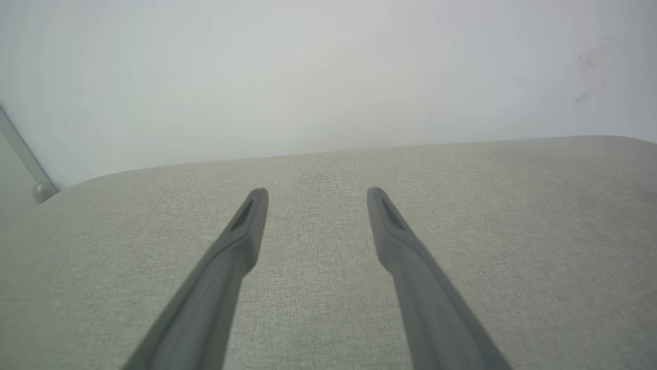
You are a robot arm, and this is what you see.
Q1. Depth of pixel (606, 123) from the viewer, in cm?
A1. around 65.9 cm

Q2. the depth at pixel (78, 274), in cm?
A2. around 22.2 cm

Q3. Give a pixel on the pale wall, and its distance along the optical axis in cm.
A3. (329, 77), 54.5 cm

